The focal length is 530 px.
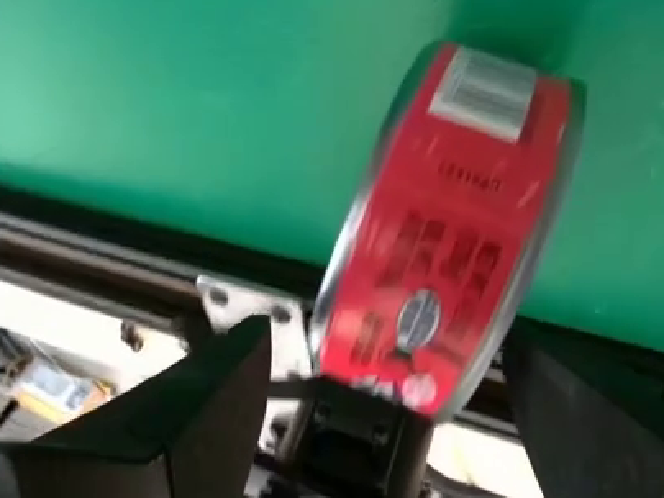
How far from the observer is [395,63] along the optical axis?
153 mm

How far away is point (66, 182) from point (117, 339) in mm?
131

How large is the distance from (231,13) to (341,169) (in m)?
0.063

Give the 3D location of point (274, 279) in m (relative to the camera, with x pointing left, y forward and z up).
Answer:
(0.026, 0.240, -0.014)

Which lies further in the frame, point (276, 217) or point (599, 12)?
point (276, 217)

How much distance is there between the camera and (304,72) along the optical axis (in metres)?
0.168

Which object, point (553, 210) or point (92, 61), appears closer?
point (553, 210)

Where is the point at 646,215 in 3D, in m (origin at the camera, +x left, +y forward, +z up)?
(-0.098, 0.163, 0.010)

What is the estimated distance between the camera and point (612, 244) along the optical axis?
177 mm

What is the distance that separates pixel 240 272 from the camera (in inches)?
9.68

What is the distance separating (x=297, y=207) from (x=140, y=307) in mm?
134

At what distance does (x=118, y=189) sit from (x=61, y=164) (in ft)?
0.102

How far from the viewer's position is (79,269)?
308 millimetres

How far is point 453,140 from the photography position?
9.3 cm

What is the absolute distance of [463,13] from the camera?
137mm

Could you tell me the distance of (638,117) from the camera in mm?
141

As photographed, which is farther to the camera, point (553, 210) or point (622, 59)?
point (622, 59)

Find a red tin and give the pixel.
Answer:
(446, 225)
